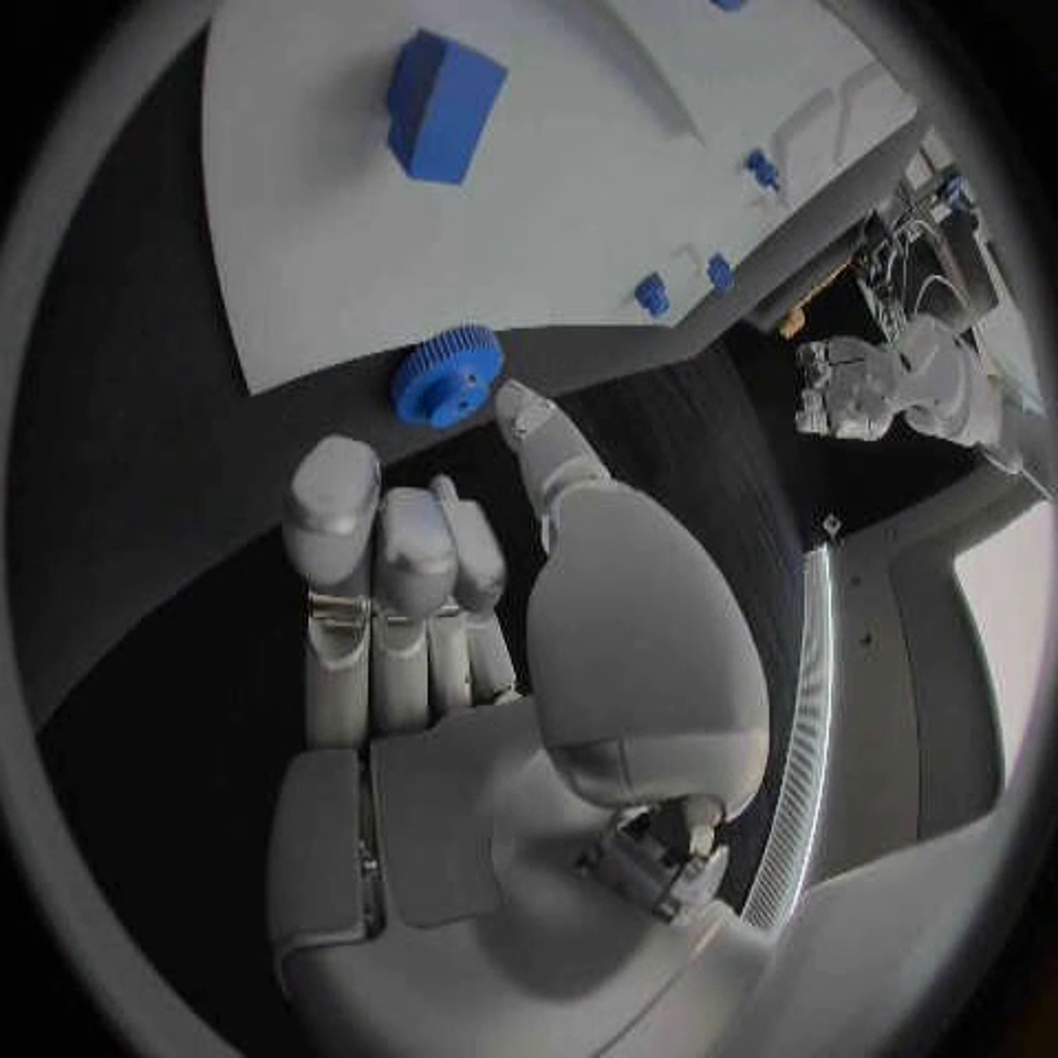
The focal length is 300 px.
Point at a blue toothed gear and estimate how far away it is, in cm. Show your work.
Pixel: (450, 375)
Edges: (395, 406), (499, 349)
Span in the image = √((499 - 395)² + (406 - 349)²) = 119 px
True span ≈ 5.6 cm
Depth = focal length × true span / span in the image = 300 × 5.6 / 119 = 14.1 cm
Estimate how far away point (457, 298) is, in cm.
10.8
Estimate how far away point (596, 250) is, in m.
0.121
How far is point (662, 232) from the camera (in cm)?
12.6
